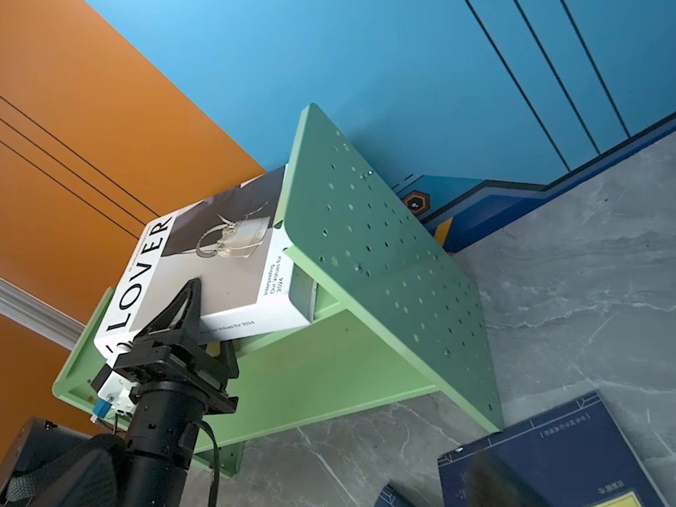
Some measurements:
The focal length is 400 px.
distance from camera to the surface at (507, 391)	50 centimeters
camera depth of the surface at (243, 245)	39 centimeters
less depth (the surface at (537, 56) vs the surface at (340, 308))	the surface at (340, 308)
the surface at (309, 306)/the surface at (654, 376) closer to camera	the surface at (309, 306)
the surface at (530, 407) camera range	48 centimeters
